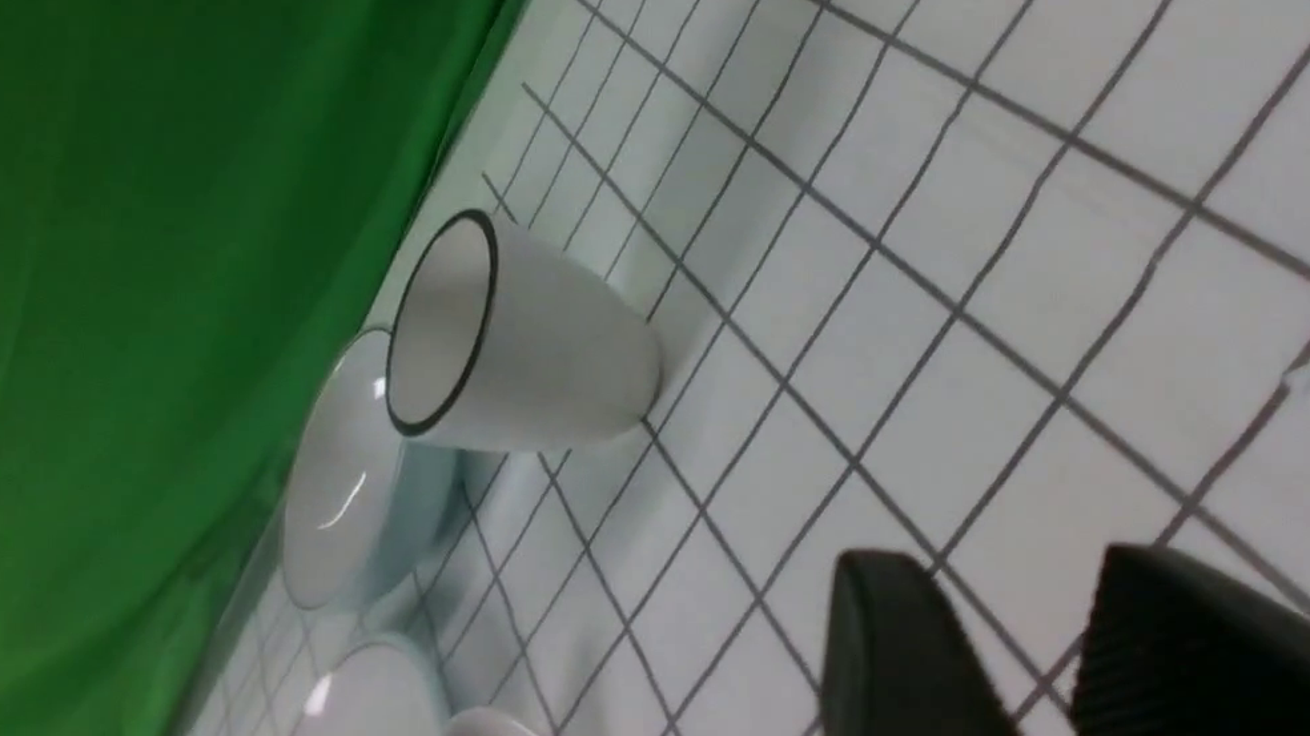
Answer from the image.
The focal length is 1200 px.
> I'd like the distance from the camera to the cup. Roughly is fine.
~36 centimeters
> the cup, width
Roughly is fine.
~7 centimeters
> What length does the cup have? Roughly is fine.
~9 centimeters
